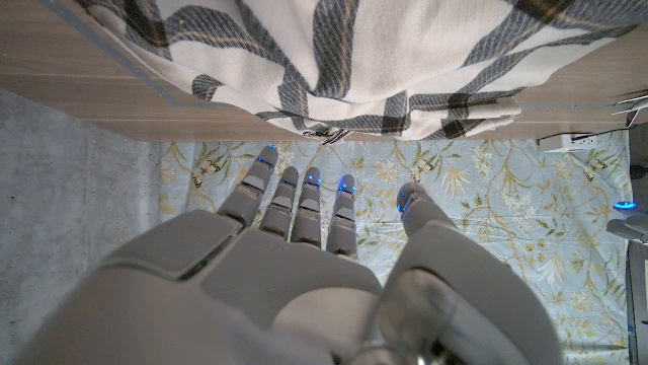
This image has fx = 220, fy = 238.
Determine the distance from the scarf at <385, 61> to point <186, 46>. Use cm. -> About 20.8 centimetres.
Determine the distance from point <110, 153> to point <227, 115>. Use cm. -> About 32.1 centimetres.
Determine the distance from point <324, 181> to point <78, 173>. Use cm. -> About 55.5 centimetres.
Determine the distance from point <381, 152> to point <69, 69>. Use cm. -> About 67.8 centimetres.
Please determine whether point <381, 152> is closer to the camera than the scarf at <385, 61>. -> Nope.
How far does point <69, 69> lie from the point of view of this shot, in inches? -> About 11.8 inches.
